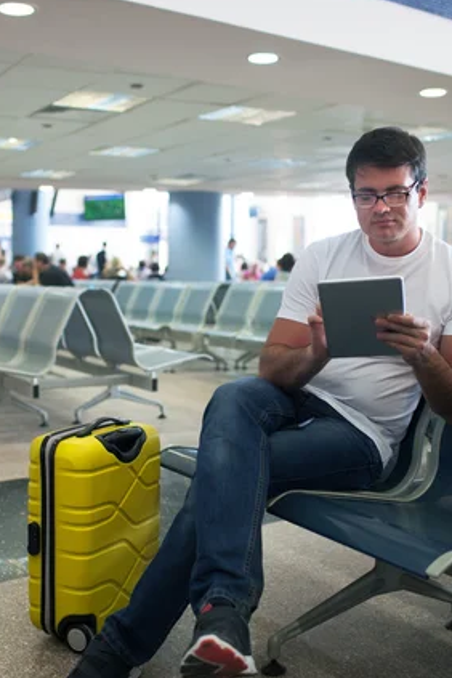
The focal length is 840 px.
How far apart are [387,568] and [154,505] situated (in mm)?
604

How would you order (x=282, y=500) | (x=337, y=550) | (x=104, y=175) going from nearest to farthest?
(x=282, y=500), (x=337, y=550), (x=104, y=175)

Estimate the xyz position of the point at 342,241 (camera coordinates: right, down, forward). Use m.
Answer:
(0.30, -0.25, 2.19)

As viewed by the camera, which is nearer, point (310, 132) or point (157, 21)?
point (157, 21)

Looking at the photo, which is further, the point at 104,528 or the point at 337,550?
the point at 337,550

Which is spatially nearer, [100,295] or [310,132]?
[100,295]

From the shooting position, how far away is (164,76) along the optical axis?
26.3 feet

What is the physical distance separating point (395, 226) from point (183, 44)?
14.3ft

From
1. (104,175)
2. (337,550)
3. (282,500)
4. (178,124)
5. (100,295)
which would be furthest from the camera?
(104,175)

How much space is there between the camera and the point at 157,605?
174 cm

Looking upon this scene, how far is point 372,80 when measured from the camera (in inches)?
279

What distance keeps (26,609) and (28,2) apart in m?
3.85

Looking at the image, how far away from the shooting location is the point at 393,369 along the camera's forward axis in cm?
207

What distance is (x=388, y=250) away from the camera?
6.83ft

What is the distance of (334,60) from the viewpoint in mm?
6347

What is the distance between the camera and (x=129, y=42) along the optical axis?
19.1 feet

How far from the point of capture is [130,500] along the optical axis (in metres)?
2.06

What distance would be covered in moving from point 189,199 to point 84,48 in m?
12.0

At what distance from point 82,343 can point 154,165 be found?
9.49 metres

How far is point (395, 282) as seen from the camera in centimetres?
176

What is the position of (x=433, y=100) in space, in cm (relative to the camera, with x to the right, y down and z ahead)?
(193, -221, 799)

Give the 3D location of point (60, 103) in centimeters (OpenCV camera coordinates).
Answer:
(-187, -264, 950)

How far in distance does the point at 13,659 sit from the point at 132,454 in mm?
557
